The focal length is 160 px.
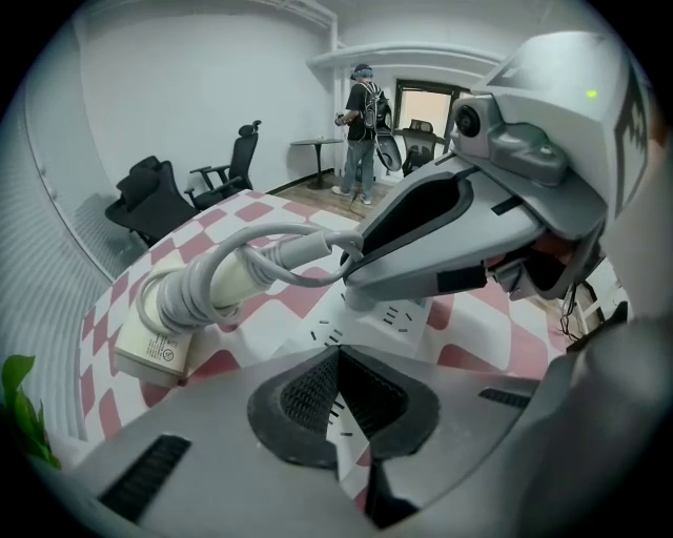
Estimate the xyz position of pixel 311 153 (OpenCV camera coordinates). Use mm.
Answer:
(-493, -2119, 2599)

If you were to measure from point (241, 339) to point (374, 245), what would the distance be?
0.519 ft

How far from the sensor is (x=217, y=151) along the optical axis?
4.379ft

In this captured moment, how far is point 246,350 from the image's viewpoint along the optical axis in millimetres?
133

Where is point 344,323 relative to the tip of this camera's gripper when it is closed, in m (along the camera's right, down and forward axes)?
(-0.003, -0.006, 0.015)

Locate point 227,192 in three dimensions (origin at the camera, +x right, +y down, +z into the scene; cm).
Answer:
(-86.4, -57.4, 102.7)

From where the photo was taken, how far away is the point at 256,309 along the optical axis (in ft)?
0.537

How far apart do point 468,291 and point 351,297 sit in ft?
0.554

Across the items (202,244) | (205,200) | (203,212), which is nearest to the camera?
(202,244)

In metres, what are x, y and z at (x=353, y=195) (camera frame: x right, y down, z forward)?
(0.254, -1.121, 2.397)

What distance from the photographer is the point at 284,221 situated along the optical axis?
286mm

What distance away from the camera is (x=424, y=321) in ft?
0.407

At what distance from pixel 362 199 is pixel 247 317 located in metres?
2.396

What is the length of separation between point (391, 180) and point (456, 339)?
327.8 cm

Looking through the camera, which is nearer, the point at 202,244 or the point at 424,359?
the point at 424,359

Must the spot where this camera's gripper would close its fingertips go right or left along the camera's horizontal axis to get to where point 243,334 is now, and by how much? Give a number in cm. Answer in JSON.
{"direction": "left", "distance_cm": 10.7}

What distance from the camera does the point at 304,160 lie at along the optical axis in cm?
255.8

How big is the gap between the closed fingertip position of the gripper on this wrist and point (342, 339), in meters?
0.009

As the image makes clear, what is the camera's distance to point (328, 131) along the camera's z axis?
2575 millimetres

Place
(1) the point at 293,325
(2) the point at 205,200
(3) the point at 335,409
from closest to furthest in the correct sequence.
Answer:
(3) the point at 335,409 < (1) the point at 293,325 < (2) the point at 205,200

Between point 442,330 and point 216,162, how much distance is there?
2381 millimetres

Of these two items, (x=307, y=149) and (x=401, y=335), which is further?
(x=307, y=149)

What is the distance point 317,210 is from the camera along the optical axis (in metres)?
0.312

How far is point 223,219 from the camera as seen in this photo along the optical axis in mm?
304

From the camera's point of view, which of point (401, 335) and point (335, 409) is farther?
point (401, 335)

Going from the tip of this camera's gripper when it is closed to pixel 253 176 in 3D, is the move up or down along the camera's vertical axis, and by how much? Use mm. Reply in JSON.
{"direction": "up", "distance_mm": 1379}

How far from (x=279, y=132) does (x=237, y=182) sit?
1.694 m
